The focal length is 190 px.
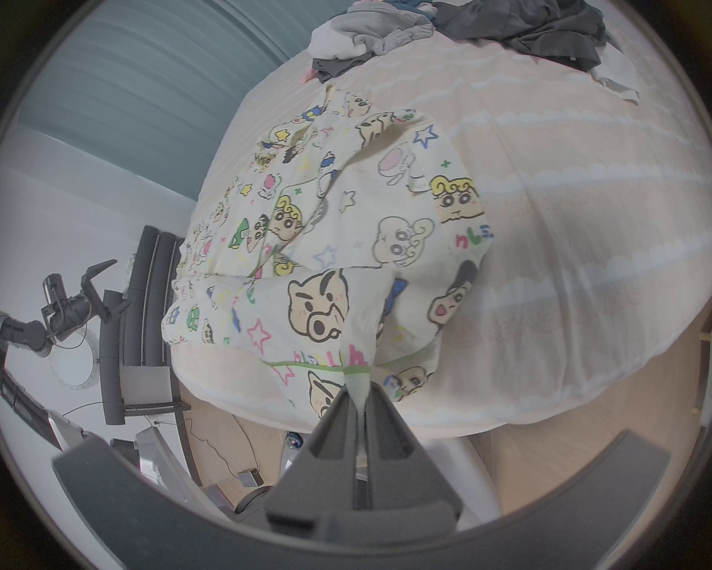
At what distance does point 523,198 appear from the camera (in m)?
0.101

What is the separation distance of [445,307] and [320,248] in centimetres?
11.5

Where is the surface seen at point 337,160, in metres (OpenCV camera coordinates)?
(-0.017, -0.121, 0.167)

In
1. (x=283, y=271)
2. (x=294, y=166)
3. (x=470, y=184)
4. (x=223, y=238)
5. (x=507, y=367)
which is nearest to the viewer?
(x=507, y=367)

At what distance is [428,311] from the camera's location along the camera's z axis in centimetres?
10.9

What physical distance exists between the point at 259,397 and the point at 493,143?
33.2 cm

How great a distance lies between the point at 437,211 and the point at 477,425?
151 millimetres

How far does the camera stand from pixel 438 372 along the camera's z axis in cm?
11.3

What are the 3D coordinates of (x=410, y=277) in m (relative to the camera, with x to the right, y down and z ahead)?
(0.035, -0.005, 0.120)

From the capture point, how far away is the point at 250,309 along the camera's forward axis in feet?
0.448

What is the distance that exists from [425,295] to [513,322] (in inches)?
2.36

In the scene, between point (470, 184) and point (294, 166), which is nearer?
point (470, 184)

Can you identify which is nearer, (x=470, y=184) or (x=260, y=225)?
(x=470, y=184)

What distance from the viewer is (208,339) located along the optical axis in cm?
22.6

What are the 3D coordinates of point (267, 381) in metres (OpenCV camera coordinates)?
(-0.090, 0.099, 0.175)

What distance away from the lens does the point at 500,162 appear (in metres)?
0.111

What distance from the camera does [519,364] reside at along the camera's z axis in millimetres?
91

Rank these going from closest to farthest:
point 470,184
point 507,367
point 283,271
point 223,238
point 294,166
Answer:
point 507,367 → point 470,184 → point 283,271 → point 294,166 → point 223,238

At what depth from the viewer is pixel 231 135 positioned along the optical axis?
21.08 inches

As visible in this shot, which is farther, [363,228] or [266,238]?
[266,238]

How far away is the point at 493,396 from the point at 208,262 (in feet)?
1.350

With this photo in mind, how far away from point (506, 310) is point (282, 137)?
338 mm

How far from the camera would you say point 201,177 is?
142.3 cm
